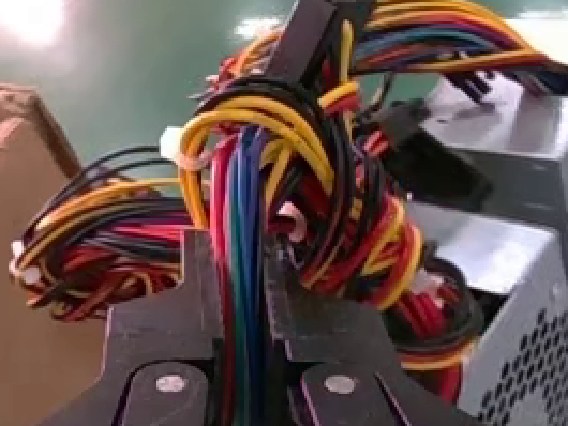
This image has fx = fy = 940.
Depth to the spot at pixel (x=18, y=148), please. 36.7 cm
What distance is there between the spot at pixel (x=18, y=148) and the spot at pixel (x=461, y=39)? 17.3 cm
What's the distance between the spot at pixel (x=28, y=335) and the spot at pixel (x=54, y=345)? 1.4 cm
quick q: the spot at pixel (x=54, y=345) under 90 cm from the cam? yes
From the camera, how far is the spot at pixel (x=22, y=330)? 36.6 cm
